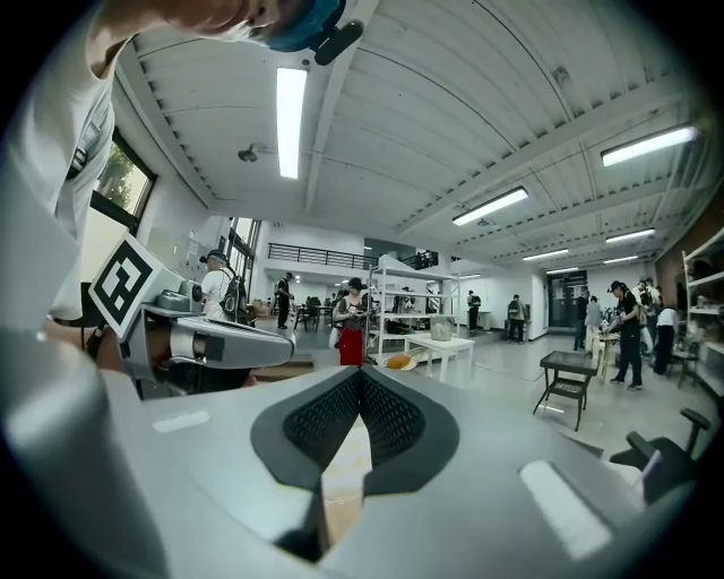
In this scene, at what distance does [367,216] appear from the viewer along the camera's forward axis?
10.710ft

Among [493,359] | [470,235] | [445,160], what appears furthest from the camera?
[470,235]

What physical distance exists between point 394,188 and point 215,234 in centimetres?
369.2

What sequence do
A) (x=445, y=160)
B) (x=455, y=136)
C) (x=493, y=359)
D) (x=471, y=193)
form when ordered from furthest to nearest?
(x=493, y=359) > (x=471, y=193) > (x=445, y=160) > (x=455, y=136)

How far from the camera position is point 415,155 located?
166.1cm

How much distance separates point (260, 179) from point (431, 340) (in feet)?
11.111

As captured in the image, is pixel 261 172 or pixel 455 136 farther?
pixel 261 172

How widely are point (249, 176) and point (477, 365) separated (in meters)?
5.147

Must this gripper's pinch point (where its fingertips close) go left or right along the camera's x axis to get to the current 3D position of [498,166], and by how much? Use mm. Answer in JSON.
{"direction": "right", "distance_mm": 1606}

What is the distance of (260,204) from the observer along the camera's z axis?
9.082 ft

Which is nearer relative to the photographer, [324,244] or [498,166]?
[498,166]

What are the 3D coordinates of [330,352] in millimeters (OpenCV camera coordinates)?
(-584, 1295, 3063)

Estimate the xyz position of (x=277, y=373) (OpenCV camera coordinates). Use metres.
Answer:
(-1.242, 1.332, 2.204)

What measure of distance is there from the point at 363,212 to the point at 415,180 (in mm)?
1229

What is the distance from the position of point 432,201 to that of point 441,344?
2.205 metres

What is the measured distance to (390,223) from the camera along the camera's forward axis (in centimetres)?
347.7

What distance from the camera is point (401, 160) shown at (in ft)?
5.777

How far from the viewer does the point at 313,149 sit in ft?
4.637

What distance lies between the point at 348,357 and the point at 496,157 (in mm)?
3144

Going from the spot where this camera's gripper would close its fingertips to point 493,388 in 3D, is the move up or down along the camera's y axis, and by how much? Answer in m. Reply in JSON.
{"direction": "down", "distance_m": 1.462}

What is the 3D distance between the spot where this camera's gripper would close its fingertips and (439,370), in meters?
3.377

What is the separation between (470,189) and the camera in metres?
1.884

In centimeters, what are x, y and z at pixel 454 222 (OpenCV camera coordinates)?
(146.3, -97.6, 243.0)

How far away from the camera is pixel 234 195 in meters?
2.432

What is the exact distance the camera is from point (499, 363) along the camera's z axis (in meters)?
2.752

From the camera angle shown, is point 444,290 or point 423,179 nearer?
point 423,179

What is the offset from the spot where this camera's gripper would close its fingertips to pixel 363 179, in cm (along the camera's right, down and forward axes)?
(3.3, -152.3, 207.4)
